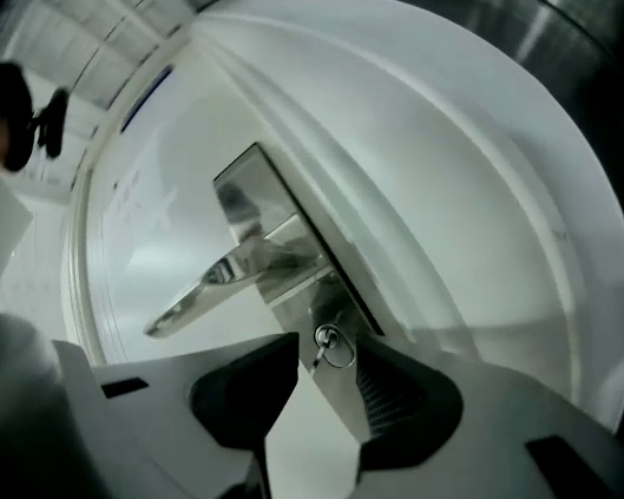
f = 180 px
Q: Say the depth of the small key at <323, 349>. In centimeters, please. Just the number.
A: 13.4
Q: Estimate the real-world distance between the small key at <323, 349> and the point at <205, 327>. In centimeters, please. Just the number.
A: 14.2
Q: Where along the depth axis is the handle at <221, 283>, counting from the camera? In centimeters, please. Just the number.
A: 9.4
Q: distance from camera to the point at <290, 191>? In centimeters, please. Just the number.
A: 15.8
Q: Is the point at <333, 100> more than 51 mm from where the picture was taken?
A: yes
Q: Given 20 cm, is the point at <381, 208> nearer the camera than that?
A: yes
